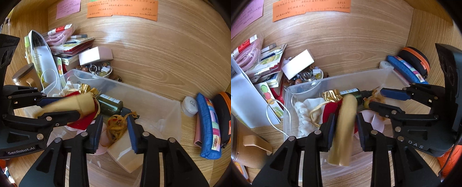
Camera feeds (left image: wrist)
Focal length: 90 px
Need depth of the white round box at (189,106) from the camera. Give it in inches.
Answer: 7.5 in
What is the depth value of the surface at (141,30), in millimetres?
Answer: 175 mm
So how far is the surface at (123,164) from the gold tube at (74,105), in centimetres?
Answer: 10.4 cm
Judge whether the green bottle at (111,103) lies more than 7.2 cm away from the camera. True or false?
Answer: true
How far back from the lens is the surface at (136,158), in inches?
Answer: 3.5 in
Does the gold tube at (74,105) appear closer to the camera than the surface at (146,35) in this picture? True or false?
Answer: true
